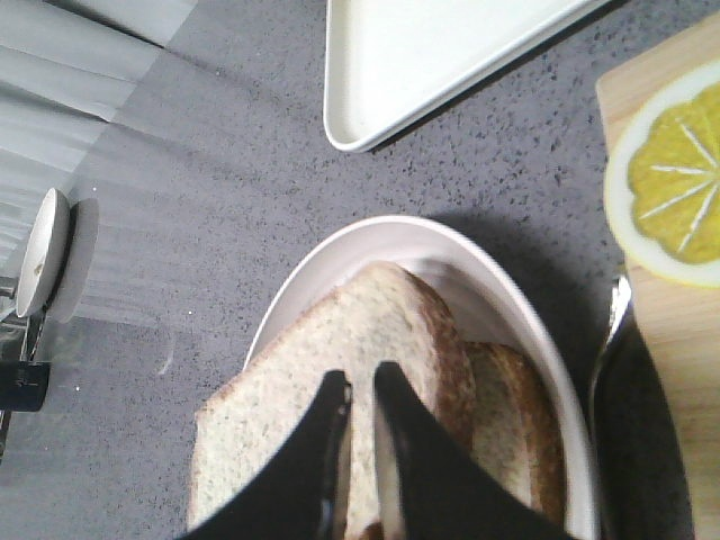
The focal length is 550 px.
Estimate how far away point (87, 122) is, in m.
0.863
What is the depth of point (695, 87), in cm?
14.7
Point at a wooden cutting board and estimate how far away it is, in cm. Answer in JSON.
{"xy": [678, 317], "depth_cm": 13.9}
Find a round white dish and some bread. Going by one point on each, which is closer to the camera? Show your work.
Round white dish: at (34, 295), depth ≈ 85.6 cm
Bread: at (384, 315), depth ≈ 19.0 cm
Depths: 19.0 < 85.6
Answer: bread
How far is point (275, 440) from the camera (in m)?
0.208
